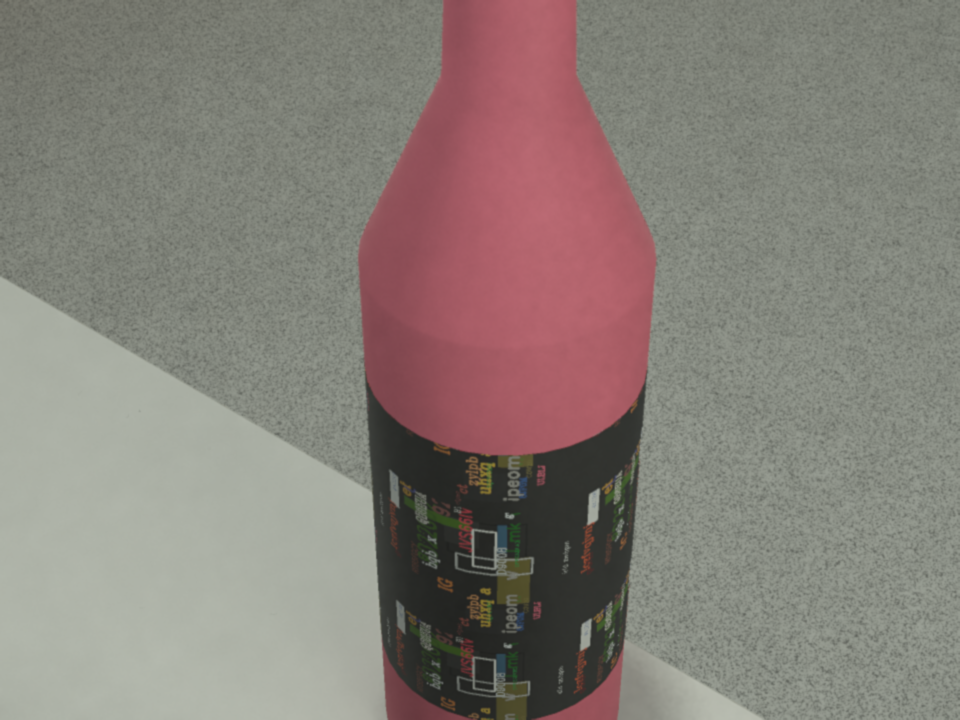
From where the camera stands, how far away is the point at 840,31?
2.257 meters

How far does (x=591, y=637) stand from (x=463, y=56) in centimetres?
18.7

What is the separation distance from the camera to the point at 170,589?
0.596m

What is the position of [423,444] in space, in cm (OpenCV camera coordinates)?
(-1.4, 2.2, 43.9)

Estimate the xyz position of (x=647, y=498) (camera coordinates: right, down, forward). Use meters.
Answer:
(0.158, 0.131, 1.617)

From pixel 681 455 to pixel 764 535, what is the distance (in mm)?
125

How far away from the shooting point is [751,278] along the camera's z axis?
73.48 inches

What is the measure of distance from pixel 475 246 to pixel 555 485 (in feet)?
0.244

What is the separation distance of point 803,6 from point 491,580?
1967 millimetres

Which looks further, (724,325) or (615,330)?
(724,325)

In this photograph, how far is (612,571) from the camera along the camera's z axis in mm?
483

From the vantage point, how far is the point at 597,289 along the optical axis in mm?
411

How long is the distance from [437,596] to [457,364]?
0.089m

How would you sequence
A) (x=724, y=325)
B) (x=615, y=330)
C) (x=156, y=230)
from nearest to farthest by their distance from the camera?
1. (x=615, y=330)
2. (x=724, y=325)
3. (x=156, y=230)

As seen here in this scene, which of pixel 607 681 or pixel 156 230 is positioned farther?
pixel 156 230

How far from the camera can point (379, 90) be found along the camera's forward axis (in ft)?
7.060

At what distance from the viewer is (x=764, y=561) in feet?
5.109

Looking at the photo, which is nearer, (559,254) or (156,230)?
(559,254)

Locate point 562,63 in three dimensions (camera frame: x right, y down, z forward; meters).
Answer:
(0.019, -0.067, 0.389)

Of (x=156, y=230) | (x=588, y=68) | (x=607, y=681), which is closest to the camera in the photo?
(x=607, y=681)

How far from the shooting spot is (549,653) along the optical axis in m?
0.487

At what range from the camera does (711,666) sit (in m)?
1.467

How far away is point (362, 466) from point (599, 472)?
1212mm
